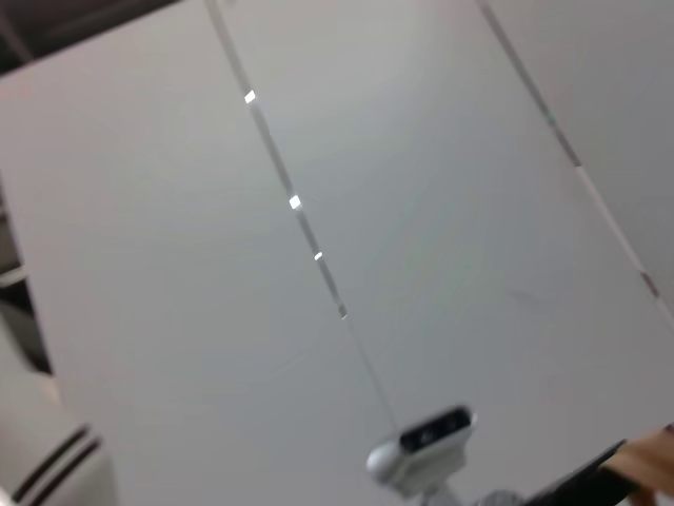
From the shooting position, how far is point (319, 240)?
0.920m

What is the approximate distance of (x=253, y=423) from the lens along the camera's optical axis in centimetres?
83.9

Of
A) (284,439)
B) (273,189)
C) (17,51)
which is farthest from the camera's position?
(17,51)

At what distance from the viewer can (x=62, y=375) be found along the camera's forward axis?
86.2cm

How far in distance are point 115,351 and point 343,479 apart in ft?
1.149

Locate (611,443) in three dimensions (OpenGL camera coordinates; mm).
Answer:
(343, -242, -826)

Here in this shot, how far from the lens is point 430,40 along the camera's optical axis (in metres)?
1.023

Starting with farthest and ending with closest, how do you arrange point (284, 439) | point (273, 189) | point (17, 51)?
point (17, 51) → point (273, 189) → point (284, 439)

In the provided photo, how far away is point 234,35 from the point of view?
1.035 metres

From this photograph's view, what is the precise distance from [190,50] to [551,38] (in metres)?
0.560

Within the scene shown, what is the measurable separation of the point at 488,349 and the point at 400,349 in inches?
4.64

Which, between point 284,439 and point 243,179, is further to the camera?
point 243,179

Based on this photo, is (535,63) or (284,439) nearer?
(284,439)

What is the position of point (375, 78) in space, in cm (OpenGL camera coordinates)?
(4.9, 27.6, -100.4)

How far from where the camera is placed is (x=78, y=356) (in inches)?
34.23

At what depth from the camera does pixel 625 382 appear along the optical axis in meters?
0.850

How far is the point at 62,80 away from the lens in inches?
39.64

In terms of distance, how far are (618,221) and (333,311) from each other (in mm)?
427

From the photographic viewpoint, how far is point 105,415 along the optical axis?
33.25 inches

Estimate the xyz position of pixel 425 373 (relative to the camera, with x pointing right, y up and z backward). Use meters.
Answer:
(0.110, -0.160, -0.856)

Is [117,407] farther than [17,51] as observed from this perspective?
No

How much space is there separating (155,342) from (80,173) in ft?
0.942

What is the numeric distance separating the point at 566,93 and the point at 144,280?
67.4 centimetres
